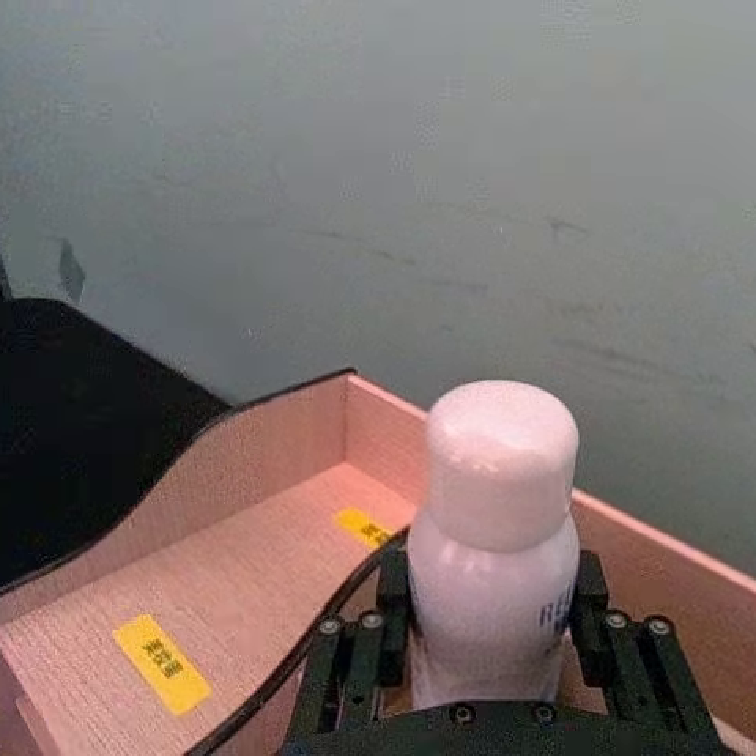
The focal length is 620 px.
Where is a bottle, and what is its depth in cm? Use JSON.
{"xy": [496, 511], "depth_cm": 12.3}
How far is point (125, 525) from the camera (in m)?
0.257
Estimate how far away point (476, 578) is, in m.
0.131
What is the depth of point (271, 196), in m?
0.443
